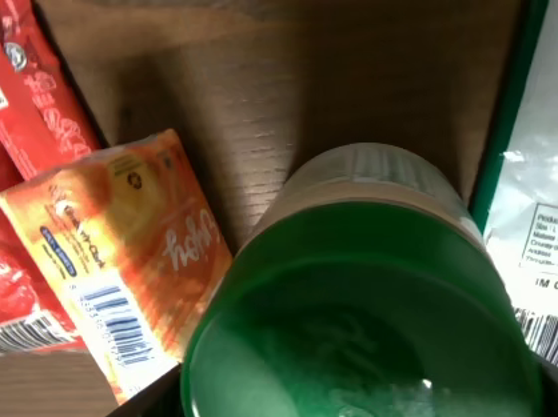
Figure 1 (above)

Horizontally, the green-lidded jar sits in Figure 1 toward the right.
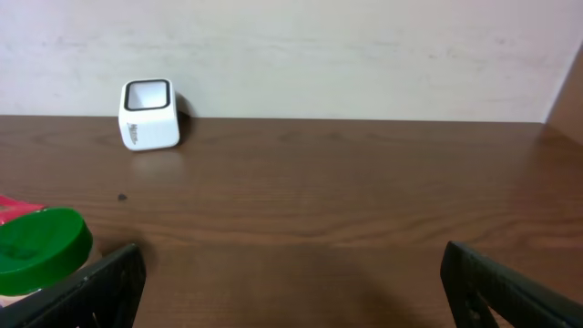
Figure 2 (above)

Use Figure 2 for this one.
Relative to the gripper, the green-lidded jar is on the left.
